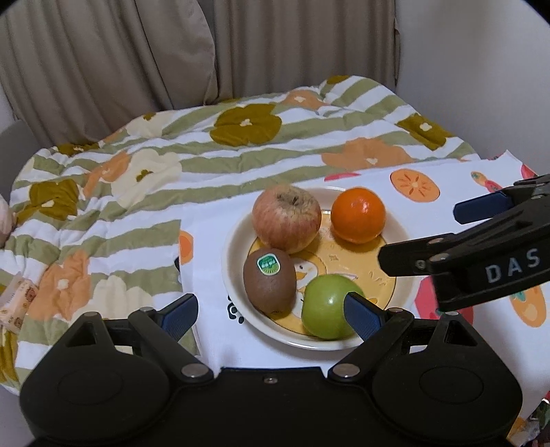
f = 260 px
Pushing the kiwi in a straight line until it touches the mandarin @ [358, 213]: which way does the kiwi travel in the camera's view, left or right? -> right
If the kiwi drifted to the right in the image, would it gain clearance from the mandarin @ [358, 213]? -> no
